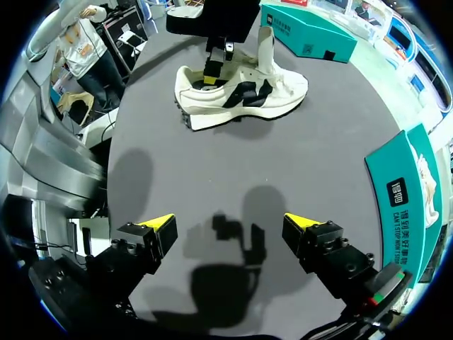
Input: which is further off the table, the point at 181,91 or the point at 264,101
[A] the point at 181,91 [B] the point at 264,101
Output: [A]
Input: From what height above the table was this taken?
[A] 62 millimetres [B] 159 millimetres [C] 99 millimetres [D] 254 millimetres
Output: [D]
